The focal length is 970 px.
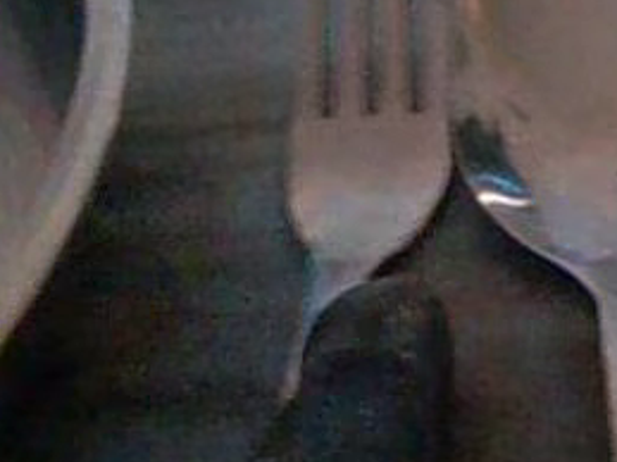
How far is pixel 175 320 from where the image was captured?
11.6cm

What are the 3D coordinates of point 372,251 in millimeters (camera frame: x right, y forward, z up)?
(7, 107, -2)

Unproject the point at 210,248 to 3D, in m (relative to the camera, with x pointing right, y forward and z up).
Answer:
(-0.012, 0.121, -0.002)

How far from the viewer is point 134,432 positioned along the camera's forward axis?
10.6 centimetres

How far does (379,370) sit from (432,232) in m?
0.031

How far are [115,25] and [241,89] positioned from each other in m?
0.029

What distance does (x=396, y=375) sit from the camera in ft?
0.281

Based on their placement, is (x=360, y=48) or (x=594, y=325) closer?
(x=594, y=325)

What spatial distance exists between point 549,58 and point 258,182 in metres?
0.041

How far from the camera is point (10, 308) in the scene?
8.6 cm

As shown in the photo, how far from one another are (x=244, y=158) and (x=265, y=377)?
0.113 ft

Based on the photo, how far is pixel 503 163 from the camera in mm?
121

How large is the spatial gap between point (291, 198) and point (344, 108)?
0.016 m

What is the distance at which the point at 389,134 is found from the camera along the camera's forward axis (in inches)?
4.71

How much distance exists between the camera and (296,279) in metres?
0.114

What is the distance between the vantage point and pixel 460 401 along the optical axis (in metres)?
0.103

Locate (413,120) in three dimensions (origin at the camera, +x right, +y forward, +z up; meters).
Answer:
(0.013, 0.120, 0.014)

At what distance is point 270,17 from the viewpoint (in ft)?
0.472
